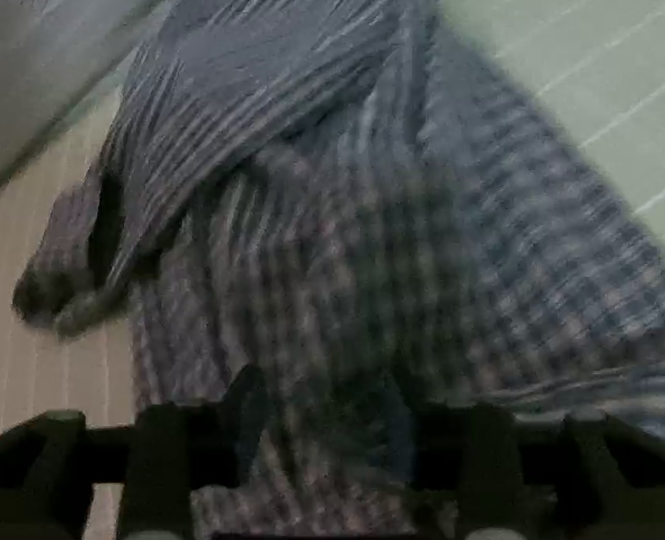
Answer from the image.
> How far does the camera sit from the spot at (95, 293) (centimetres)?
Its depth is about 36.3 centimetres.
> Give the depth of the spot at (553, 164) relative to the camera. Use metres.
Looks like 0.234 metres.
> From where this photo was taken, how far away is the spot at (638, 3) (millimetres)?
Maybe 267 millimetres.
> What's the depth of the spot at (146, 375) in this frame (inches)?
11.1 inches, roughly.
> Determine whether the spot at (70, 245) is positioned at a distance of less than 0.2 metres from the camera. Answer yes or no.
no
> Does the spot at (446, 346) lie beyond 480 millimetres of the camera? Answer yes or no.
no
